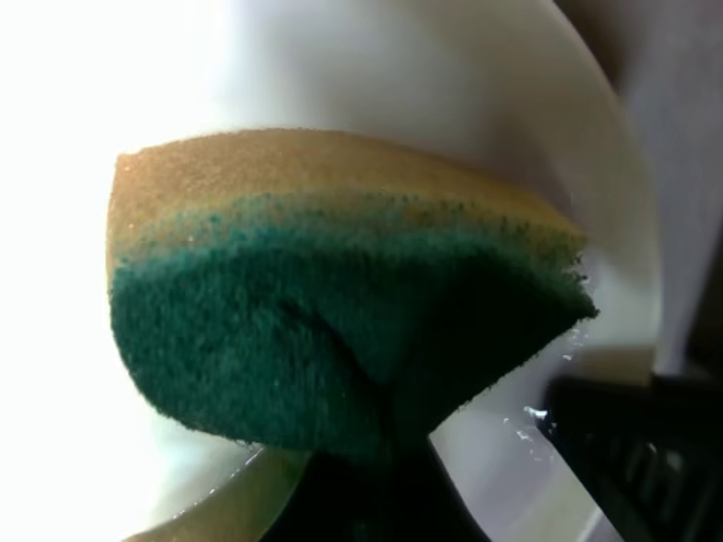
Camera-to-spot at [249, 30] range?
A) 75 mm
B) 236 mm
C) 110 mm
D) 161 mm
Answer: A
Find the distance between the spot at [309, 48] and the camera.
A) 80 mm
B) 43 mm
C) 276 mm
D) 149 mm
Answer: A
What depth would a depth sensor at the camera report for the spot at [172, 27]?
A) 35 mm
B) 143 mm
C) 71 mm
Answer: C
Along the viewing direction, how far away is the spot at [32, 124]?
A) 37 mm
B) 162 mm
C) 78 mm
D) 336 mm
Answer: C
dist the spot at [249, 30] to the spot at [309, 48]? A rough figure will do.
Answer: 10 mm
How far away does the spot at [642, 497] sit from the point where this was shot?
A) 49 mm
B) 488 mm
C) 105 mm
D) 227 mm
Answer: C
